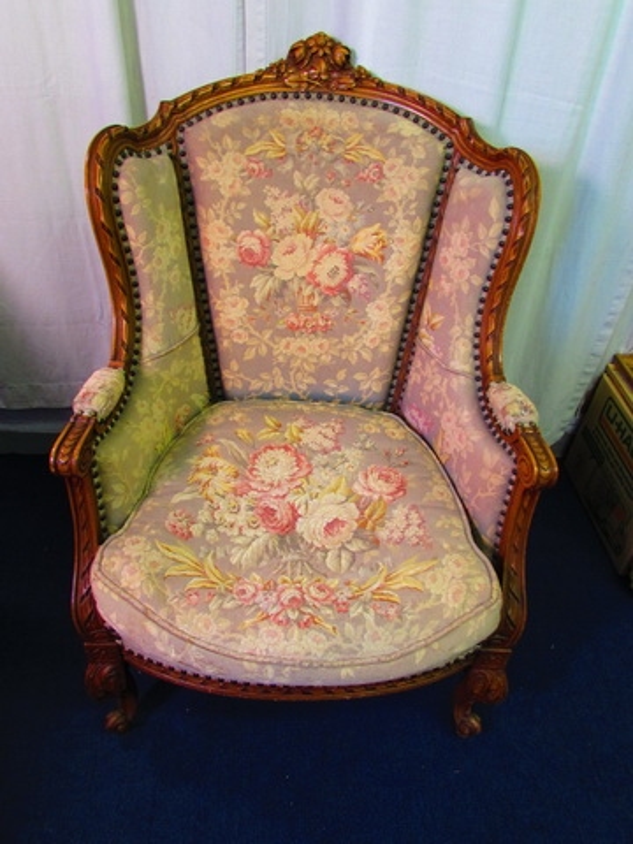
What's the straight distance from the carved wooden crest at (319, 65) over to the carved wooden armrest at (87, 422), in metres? ~0.620 m
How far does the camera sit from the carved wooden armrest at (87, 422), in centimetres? ~120.9 cm
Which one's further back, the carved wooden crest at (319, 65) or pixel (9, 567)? pixel (9, 567)
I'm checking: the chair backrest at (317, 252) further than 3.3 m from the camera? no
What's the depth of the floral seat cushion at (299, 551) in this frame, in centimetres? ~125.2 cm
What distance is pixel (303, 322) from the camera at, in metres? ~1.438 m
